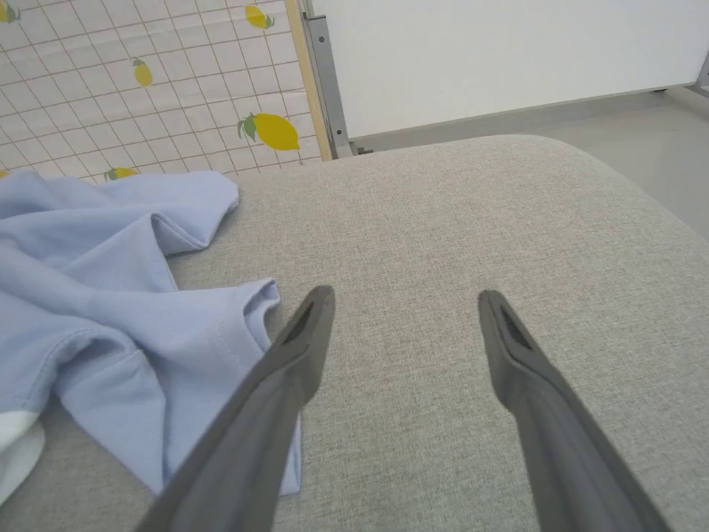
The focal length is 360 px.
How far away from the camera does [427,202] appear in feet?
0.92

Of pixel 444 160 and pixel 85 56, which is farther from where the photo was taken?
pixel 85 56

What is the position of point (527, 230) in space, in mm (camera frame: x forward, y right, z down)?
(247, 124, -25)

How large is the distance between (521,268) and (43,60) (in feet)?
2.85

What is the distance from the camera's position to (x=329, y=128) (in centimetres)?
94.1

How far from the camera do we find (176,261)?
0.26 m

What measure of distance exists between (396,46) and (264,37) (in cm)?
35.5

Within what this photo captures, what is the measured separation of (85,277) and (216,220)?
3.45 inches

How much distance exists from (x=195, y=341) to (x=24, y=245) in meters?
0.18

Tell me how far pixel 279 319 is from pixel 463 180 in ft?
0.63

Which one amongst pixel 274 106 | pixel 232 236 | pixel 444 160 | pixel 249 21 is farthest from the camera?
pixel 274 106

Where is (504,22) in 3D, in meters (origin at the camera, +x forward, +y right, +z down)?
(0.856, 0.374, -0.607)

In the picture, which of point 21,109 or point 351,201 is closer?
point 351,201

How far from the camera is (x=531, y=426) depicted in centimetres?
6.7

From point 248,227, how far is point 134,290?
0.08 m

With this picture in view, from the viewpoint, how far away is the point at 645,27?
2.902 ft

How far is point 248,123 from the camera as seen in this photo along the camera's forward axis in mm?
777

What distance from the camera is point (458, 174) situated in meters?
0.31

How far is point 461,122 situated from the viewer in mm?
1027

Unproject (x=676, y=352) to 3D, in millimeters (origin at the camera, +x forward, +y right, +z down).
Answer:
(171, 168, 46)

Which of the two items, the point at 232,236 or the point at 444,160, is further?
the point at 444,160

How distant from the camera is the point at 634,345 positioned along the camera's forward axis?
0.577 ft

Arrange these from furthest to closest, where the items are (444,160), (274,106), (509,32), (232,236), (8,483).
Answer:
1. (509,32)
2. (274,106)
3. (444,160)
4. (232,236)
5. (8,483)
